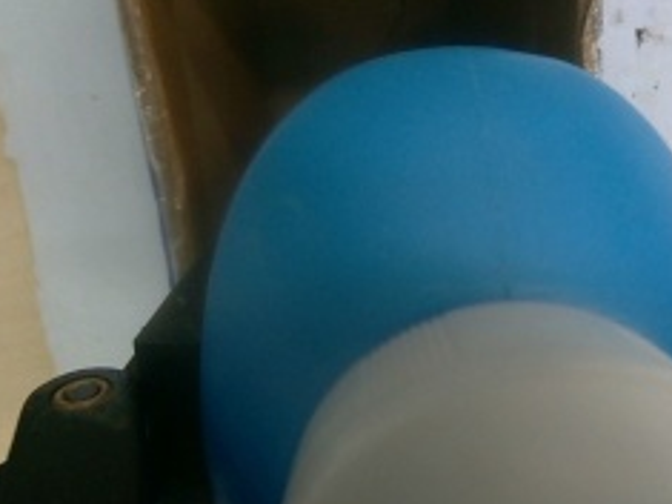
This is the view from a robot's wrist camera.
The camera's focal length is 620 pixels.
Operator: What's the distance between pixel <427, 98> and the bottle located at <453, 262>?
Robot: roughly 2.5 cm
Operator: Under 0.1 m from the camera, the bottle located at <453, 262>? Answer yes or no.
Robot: yes
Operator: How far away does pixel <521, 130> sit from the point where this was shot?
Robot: Estimated at 8.1 cm.
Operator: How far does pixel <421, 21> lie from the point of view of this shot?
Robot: 27.5 cm.
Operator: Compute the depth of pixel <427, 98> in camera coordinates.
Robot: It's 8.4 cm away.
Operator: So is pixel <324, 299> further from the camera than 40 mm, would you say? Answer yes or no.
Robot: yes
